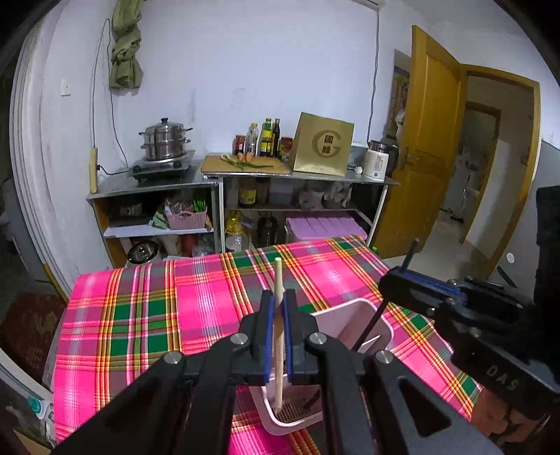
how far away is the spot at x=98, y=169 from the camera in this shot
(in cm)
78.9 centimeters.

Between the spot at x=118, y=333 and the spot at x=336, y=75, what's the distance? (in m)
1.735 meters or so.

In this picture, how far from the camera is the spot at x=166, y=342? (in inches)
11.4 inches, roughly.

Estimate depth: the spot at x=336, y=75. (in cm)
Its depth is about 115.0 centimeters.

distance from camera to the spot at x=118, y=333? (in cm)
Its depth is about 27.5 centimeters.

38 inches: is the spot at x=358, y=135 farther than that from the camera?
yep

